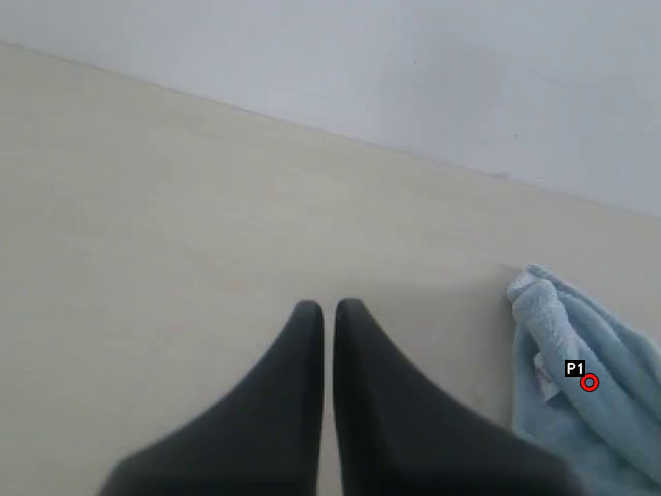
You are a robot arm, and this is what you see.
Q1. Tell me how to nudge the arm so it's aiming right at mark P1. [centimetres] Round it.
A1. right: 19 cm, down: 17 cm

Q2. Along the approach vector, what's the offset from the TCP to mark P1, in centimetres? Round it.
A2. approx. 22 cm

